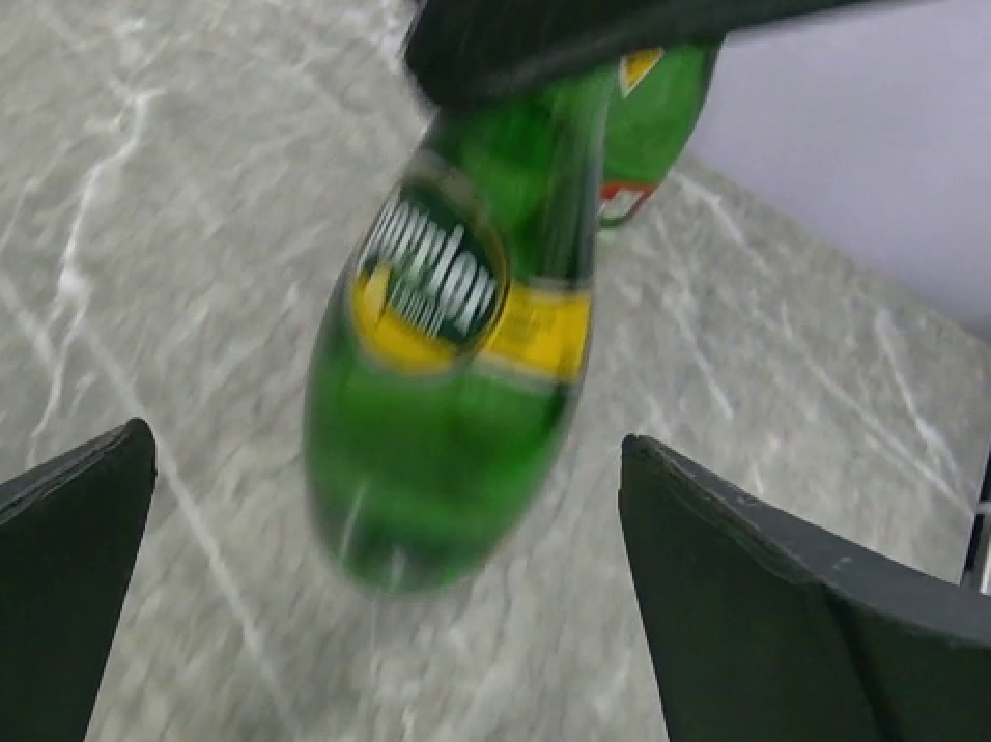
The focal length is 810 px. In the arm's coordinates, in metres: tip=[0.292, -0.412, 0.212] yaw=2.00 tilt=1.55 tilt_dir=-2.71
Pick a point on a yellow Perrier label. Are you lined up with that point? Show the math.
Yellow Perrier label: at (440, 305)
Spot straight below the gripper: (274, 717)
Error right in the image ≈ 0.008 m
Error up in the image ≈ 0.026 m
Image right, in the arm's axes = (cos(yaw), sin(yaw)) = (cos(2.00), sin(2.00)) = (-0.416, 0.909)
Image up, in the arm's axes = (-sin(yaw), cos(yaw)) = (-0.909, -0.416)
Move = error right × image right + error up × image up = 0.008 × (-0.416, 0.909) + 0.026 × (-0.909, -0.416) = (-0.027, -0.004) m
Goal = tip + move = (0.292, -0.412) + (-0.027, -0.004) = (0.265, -0.416) m
Distance to move = √((-0.027)² + (-0.004)²) = 0.027 m
Lined up (within 0.02 m)? 0.027 ≥ 0.02, so no
